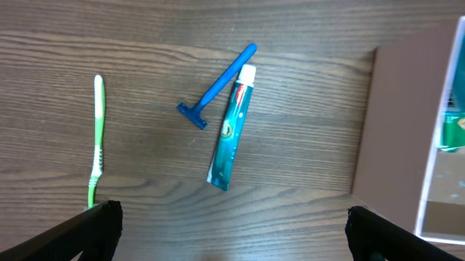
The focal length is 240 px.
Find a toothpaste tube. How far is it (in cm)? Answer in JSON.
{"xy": [219, 177], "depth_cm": 27.3}
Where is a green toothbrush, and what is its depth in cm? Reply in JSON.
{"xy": [99, 86], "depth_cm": 26.8}
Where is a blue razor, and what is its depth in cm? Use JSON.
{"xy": [191, 112], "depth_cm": 26.8}
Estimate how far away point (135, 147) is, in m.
0.281
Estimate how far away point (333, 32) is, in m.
0.278
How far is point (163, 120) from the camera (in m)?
0.279
